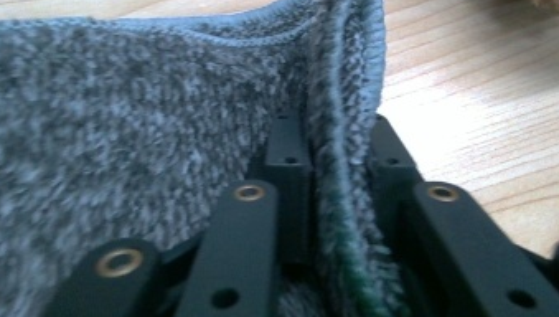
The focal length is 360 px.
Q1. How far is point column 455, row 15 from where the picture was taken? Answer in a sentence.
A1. Point column 455, row 15 lies at roughly 0.156 m from the camera.

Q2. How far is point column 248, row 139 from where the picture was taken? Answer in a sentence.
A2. Point column 248, row 139 lies at roughly 0.106 m from the camera.

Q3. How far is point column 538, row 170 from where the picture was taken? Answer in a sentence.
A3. Point column 538, row 170 lies at roughly 0.128 m from the camera.

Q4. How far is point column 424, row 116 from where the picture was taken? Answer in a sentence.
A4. Point column 424, row 116 lies at roughly 0.132 m from the camera.

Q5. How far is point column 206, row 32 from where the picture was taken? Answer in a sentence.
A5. Point column 206, row 32 lies at roughly 0.119 m from the camera.

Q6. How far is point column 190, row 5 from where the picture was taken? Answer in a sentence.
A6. Point column 190, row 5 lies at roughly 0.138 m from the camera.

